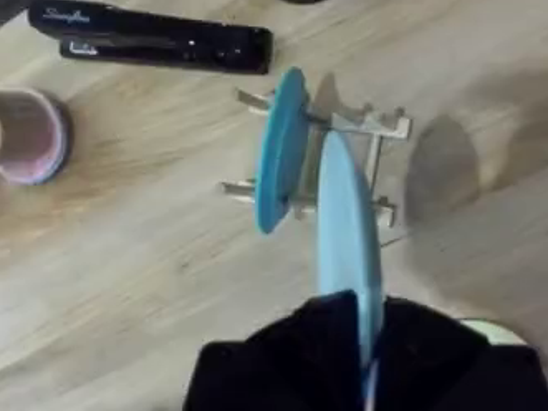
At its longest, the black stapler seen at column 110, row 33 measures roughly 7.1 inches.
Along the camera's viewing axis, the black stapler seen at column 110, row 33 is 17.7 inches out.
